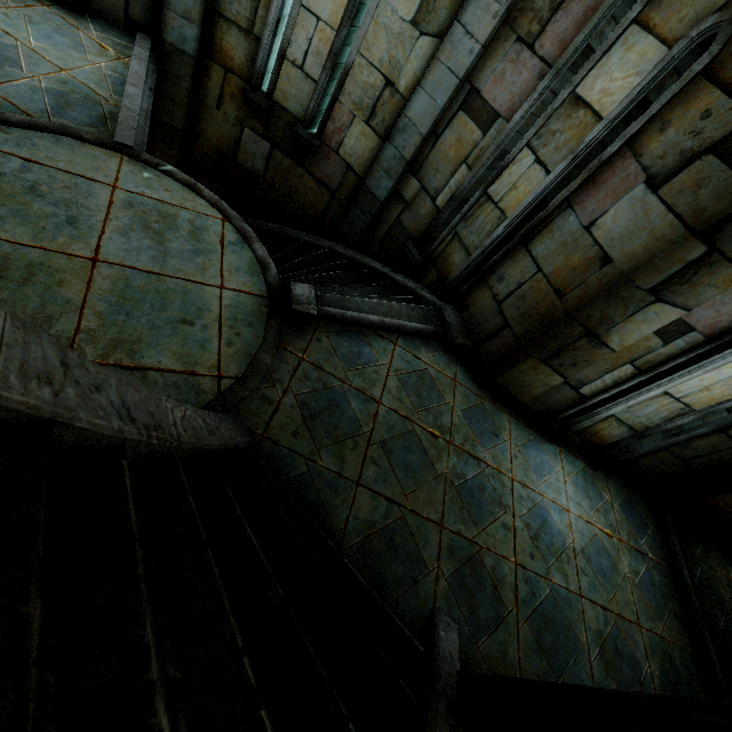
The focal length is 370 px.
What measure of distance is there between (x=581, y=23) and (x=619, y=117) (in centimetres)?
111

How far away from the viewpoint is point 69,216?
3.18 meters

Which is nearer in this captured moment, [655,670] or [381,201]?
[655,670]

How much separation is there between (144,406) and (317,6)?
5.95 metres

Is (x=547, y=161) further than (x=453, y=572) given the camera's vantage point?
Yes

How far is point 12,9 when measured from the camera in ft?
13.6

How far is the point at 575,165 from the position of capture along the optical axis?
3.94 m

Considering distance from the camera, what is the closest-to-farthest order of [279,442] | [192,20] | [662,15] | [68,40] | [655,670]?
[279,442] → [662,15] → [655,670] → [68,40] → [192,20]

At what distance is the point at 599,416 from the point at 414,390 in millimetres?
2479

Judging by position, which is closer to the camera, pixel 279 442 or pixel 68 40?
pixel 279 442

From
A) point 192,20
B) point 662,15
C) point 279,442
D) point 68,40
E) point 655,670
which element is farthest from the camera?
point 192,20

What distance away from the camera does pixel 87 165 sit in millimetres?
3561

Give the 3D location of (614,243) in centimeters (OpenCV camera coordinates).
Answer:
(243, -120, 357)

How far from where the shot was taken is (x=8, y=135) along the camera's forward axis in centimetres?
329

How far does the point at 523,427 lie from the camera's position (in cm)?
496

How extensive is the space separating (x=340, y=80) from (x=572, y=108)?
3.24 meters

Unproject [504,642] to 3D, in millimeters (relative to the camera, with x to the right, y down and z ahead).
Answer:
(1207, 2398, 3178)

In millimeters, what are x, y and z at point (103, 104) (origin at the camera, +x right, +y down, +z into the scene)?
(-2942, -2929, 4102)

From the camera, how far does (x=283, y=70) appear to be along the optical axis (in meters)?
5.44

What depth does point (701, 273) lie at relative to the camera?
3254 millimetres

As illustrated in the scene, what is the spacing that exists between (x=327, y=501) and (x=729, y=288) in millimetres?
3982

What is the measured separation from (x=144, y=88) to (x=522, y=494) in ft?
22.6

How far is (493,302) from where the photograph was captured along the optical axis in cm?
472
